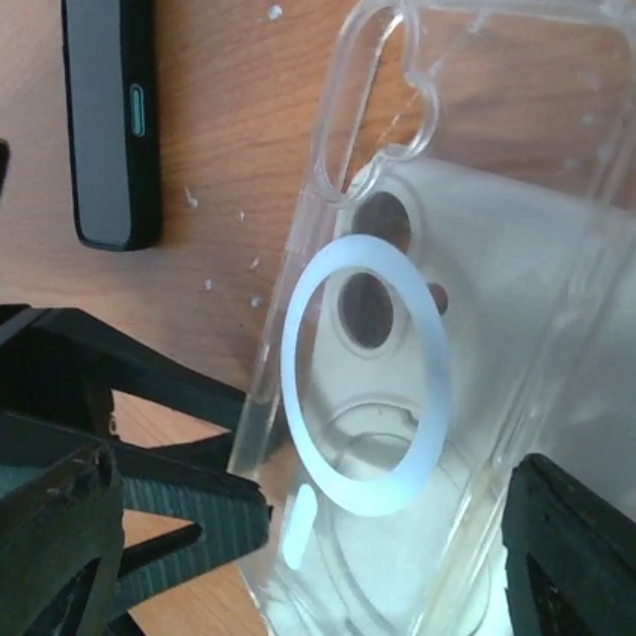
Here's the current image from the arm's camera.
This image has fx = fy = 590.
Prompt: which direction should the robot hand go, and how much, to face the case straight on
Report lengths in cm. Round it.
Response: right 3, up 3

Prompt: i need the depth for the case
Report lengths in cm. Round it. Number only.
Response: 11

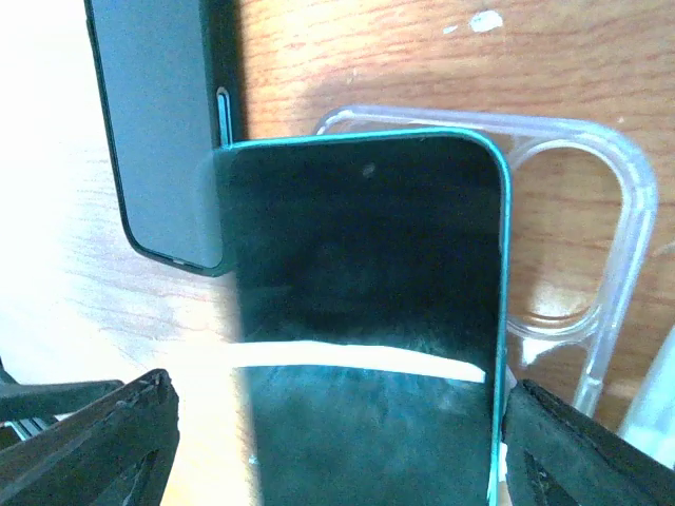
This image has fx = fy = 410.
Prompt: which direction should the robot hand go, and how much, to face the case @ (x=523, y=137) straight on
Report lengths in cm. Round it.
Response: right 4, up 5

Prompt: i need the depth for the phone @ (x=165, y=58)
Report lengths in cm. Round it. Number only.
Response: 13

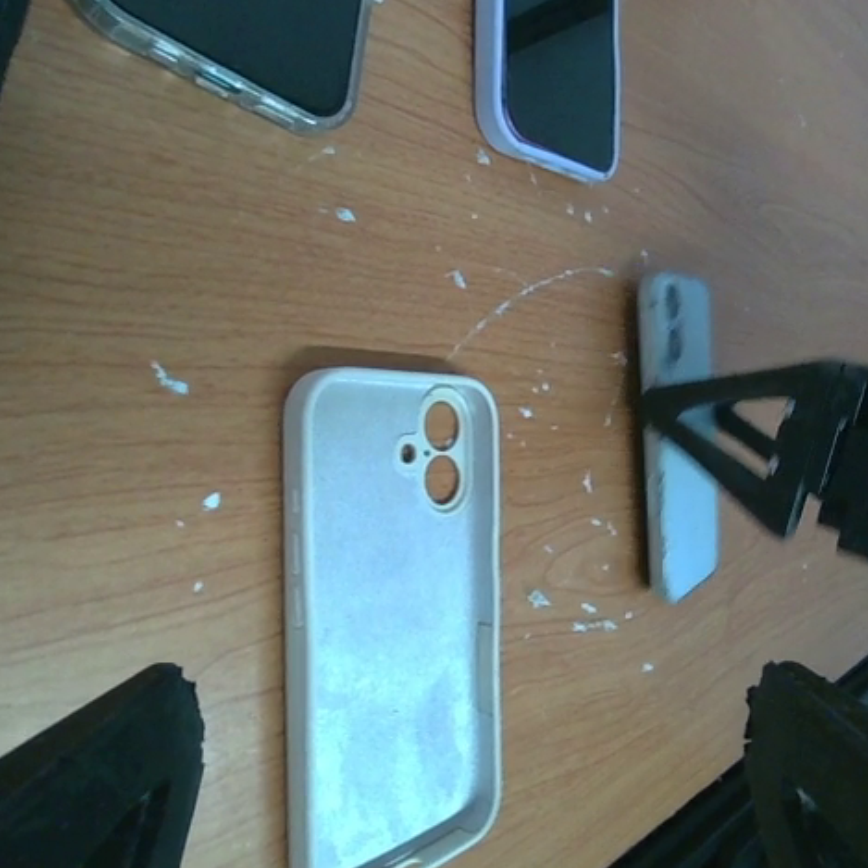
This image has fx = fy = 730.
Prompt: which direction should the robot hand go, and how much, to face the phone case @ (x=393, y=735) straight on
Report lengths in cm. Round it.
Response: left 2, down 10

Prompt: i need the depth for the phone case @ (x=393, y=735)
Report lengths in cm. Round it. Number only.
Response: 22

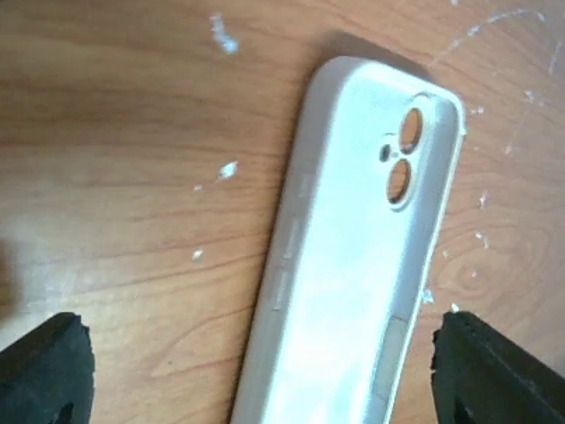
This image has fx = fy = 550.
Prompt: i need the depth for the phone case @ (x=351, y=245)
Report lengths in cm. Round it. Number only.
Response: 17

